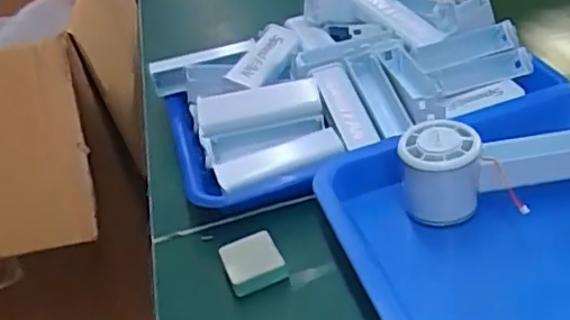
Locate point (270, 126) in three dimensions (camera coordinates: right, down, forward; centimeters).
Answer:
(-1.1, -2.8, 54.2)

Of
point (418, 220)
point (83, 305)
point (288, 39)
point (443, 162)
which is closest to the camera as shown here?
point (443, 162)

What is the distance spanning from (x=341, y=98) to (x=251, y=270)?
0.19 metres

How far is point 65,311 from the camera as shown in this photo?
0.77 m

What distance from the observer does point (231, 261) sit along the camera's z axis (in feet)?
1.46

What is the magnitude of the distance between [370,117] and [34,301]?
0.46m

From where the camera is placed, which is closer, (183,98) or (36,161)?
(36,161)

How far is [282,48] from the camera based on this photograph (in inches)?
24.03

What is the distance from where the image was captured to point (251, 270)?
17.09 inches

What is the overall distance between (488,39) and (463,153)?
193 millimetres

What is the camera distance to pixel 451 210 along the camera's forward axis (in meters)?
0.44

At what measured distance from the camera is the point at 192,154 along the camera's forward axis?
568 millimetres

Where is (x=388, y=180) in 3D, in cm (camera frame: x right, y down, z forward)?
(8.0, 1.6, 48.9)

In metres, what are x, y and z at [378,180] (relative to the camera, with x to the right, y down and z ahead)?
(0.072, 0.016, 0.491)

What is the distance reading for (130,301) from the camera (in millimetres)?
750

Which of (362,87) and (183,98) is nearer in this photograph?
(362,87)

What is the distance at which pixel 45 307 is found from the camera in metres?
0.77

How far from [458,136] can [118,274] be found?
1.460 ft

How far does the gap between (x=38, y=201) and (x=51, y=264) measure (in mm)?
227

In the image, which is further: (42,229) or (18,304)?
(18,304)

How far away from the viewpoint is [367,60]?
555 mm

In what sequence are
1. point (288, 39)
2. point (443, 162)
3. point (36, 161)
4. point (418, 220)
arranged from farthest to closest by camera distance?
point (288, 39)
point (36, 161)
point (418, 220)
point (443, 162)

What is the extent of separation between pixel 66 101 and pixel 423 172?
316mm
